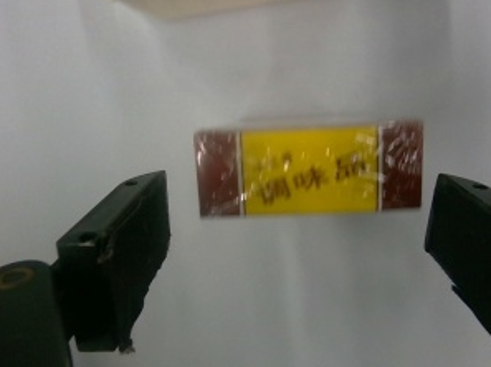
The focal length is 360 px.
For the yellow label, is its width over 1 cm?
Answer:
yes
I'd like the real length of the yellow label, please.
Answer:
3.4 cm
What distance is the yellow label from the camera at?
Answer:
9.3 cm
